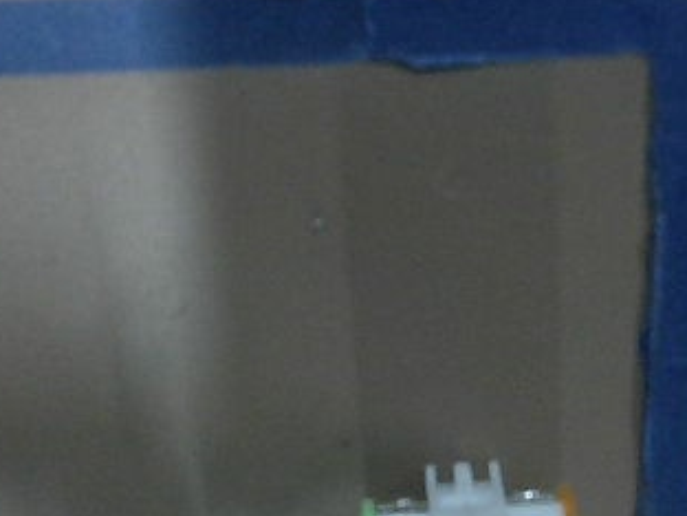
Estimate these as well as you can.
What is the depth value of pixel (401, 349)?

15.0 centimetres.

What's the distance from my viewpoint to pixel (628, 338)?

14.8 centimetres.

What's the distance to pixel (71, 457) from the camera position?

15.6 centimetres.

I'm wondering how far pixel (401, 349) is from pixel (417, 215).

2.0 centimetres.

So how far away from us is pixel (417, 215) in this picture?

14.5 centimetres.

